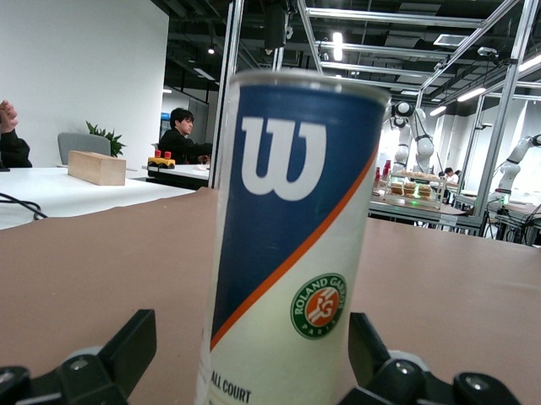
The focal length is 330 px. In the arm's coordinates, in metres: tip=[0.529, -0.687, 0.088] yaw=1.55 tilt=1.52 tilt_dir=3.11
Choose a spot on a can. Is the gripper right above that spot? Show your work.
Can: at (287, 245)
Where the gripper would land: below the image
Gap right in the image ≈ 0.010 m
Gap up in the image ≈ -0.028 m (measured parallel to the ground, though from here the point appears above the landing spot)
Image right, in the arm's axes = (cos(yaw), sin(yaw)) = (cos(1.55), sin(1.55)) = (0.021, 1.000)
Image up, in the arm's axes = (-sin(yaw), cos(yaw)) = (-1.000, 0.021)
Move = gap right × image right + gap up × image up = 0.010 × (0.021, 1.000) + (-0.028) × (-1.000, 0.021) = (0.028, 0.009) m
New position = tip + move = (0.529, -0.687) + (0.028, 0.009) = (0.557, -0.678) m
Distance to move = √(0.028² + 0.009²) = 0.029 m
Lined up (within 0.02 m)? 0.029 ≥ 0.02, so no
